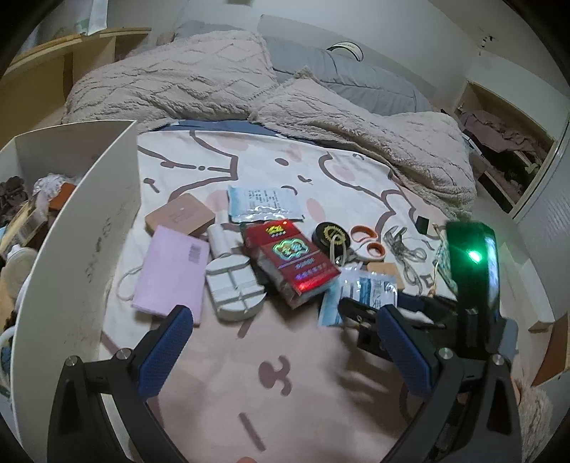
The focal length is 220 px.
What's the depth to the pink booklet at 171,271? Round it. Write numbers in words.
seven inches

Which of these is closer to the viewer: the grey round disc at 233,285 or the tan block at 180,216?
the grey round disc

Which is nearest the camera out of pixel 377,396 and the rumpled blanket at 356,121?
pixel 377,396

depth from camera for the cartoon-print bed sheet at 271,399
Round it. Write numbers in words.
six inches

what depth is pixel 297,82 at
Round it. Write numbers in words.
twenty-three inches

